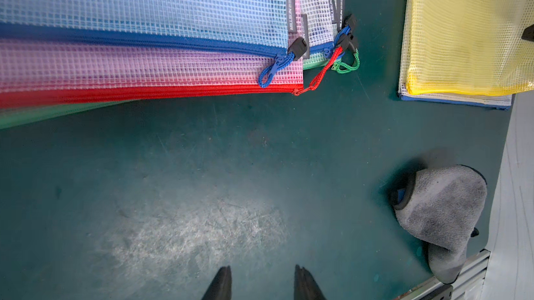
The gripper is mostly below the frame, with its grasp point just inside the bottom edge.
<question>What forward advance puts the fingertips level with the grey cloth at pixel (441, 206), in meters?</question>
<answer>0.188</answer>
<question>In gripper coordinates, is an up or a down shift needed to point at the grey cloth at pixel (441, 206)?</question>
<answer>down</answer>
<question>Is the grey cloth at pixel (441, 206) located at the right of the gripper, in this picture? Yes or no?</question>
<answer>yes</answer>
